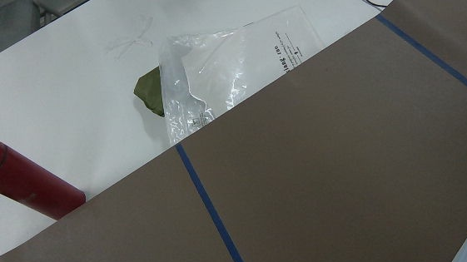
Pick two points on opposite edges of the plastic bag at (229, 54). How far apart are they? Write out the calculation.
Actual span ≈ 36.2 cm
Edges: (162, 97), (301, 9)
Span in the image = √((301 − 162)² + (97 − 9)²) = 165 px
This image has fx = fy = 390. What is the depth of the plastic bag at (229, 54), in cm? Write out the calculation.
Distance from the camera = focal length × actual span / span in the image = 390 × 36.2 / 165 = 85.6 cm
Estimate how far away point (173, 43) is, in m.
0.837
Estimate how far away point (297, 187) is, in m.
0.526
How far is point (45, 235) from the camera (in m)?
0.576
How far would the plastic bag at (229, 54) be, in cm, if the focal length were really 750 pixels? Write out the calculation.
Distance from the camera = focal length × actual span / span in the image = 750 × 36.2 / 165 = 164.5 cm
